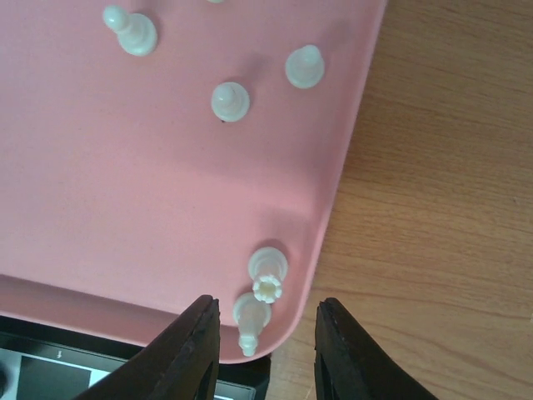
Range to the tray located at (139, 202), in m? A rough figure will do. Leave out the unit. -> 0.15
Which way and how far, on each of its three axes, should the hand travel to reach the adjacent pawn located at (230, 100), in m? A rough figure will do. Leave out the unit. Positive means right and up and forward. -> (-0.02, 0.05, 0.07)
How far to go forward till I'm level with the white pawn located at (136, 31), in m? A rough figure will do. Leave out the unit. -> 0.07
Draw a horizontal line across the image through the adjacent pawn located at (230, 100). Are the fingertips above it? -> no
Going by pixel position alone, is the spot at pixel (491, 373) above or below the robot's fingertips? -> below
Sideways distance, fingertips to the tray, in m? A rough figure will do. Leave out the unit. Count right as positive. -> -0.06
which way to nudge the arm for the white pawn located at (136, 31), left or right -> left
